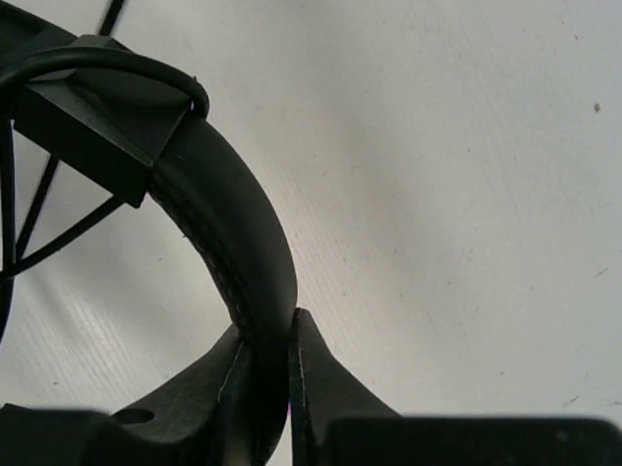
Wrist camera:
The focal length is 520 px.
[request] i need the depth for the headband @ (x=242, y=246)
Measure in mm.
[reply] About 102 millimetres.
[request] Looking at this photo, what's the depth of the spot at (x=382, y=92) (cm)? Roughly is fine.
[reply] About 37 centimetres.
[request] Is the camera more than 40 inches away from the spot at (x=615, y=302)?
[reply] No.
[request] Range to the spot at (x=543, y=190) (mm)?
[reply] About 403 millimetres.
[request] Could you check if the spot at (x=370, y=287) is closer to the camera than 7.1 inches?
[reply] No.
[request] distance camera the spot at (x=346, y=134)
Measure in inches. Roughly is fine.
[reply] About 15 inches.
